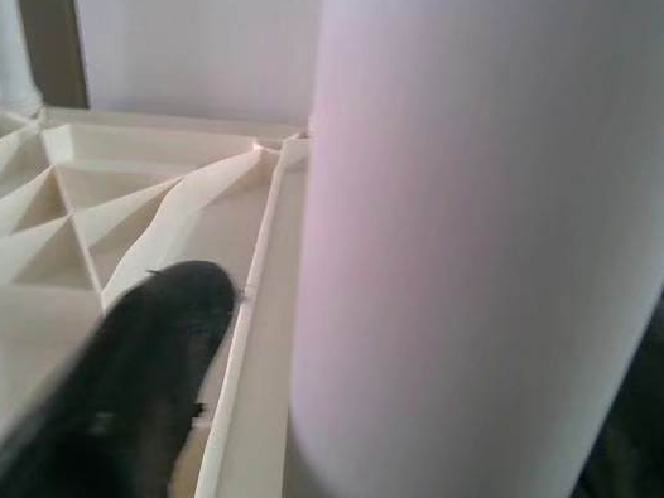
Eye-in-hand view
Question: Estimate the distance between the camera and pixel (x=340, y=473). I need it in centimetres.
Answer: 6.4 cm

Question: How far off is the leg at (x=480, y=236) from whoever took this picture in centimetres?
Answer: 5.4 cm

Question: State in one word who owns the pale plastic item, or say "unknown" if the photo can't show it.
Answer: unknown

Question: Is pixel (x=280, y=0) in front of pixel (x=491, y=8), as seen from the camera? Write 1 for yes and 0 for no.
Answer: 0

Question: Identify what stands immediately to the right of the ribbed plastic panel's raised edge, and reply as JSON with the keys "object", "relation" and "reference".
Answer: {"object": "large pale cylinder", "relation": "next to", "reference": "ribbed plastic panel"}

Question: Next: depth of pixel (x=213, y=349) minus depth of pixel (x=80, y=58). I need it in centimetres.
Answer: -43.8 cm

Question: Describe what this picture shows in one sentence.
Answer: A close-up shows a dark gripper finger over an off-white plastic panel with crisscrossing ribs, beside a large, smooth, pale cylindrical post.

